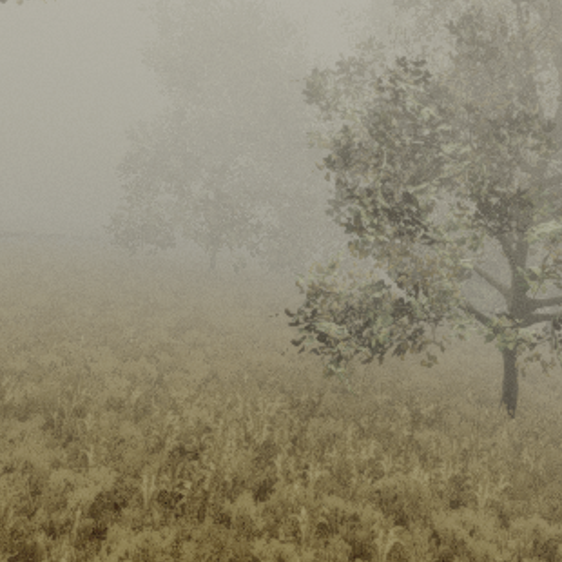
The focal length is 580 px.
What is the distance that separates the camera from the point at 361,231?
9930 millimetres

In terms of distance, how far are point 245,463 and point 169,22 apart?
105 ft

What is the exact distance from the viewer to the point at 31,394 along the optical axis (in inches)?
385

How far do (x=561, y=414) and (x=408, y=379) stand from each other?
380 centimetres

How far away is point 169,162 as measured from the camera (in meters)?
34.2

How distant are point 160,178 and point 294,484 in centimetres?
2911

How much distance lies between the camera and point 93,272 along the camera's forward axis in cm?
2883

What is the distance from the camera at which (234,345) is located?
646 inches

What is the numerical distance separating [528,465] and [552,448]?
1356 millimetres

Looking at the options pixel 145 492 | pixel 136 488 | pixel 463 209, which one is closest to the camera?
pixel 145 492

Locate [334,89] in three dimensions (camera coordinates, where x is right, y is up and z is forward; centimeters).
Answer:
(140, 493, 1442)

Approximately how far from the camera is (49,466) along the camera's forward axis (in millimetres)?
7637

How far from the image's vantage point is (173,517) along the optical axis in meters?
6.84

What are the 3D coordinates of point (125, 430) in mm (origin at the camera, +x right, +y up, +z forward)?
(-2253, -2162, 8943)

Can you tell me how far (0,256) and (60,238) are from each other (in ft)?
56.9

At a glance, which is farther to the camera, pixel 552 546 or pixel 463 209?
pixel 463 209

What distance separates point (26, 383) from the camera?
1016 centimetres

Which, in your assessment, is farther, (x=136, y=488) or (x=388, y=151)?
(x=388, y=151)

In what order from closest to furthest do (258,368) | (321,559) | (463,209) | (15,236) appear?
1. (321,559)
2. (463,209)
3. (258,368)
4. (15,236)

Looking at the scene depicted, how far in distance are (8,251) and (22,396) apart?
2689cm

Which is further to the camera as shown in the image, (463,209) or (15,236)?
(15,236)

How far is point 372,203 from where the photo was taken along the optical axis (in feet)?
31.9

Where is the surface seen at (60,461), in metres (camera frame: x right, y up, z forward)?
(-2.94, -2.39, 8.27)
